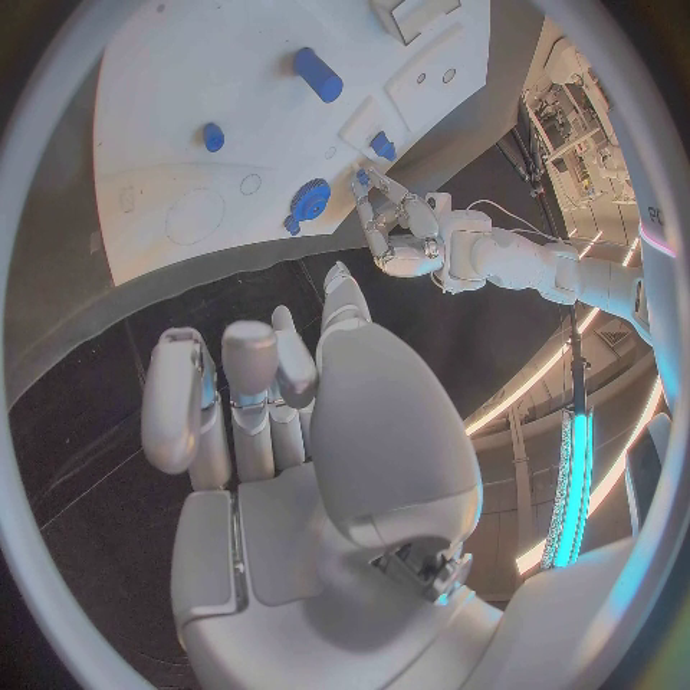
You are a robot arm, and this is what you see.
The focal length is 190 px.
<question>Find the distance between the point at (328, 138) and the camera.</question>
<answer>16.9cm</answer>
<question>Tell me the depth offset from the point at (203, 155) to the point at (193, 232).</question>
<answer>5.6cm</answer>
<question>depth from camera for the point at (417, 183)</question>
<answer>41.9cm</answer>
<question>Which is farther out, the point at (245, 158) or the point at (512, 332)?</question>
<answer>the point at (512, 332)</answer>
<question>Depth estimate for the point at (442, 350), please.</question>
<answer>87.0cm</answer>
